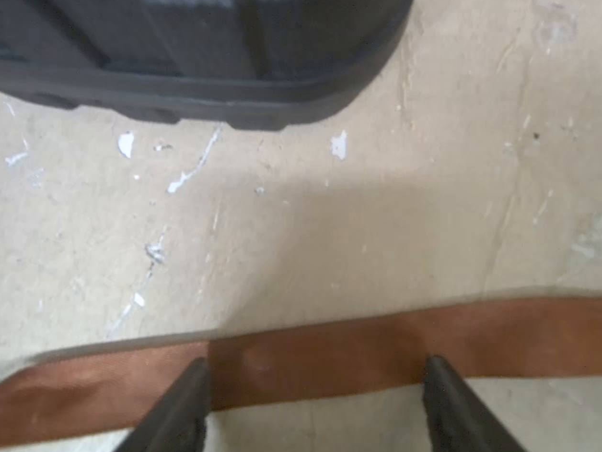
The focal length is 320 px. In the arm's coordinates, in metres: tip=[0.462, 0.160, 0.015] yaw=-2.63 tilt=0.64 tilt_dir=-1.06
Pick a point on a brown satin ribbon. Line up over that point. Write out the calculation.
Brown satin ribbon: at (549, 336)
Where the gripper would land: (317, 373)
Offset right in the picture: about 0.071 m
Offset up in the picture: about 0.010 m
Picture right, in the arm's axes = (cos(yaw), sin(yaw)) = (cos(-2.63), sin(-2.63)) = (-0.872, -0.490)
Picture up, in the arm's axes = (-sin(yaw), cos(yaw)) = (0.490, -0.872)
Move = offset right * picture right + offset up * picture up = 0.071 * (-0.872, -0.490) + 0.010 * (0.490, -0.872) = (-0.057, -0.044) m
Target = tip + move = (0.462, 0.160) + (-0.057, -0.044) = (0.405, 0.116) m
Length of the move = sqrt((-0.057)^2 + (-0.044)^2) = 0.072 m
Lined up to begin with (within 0.02 m)? 0.072 >= 0.02, so no
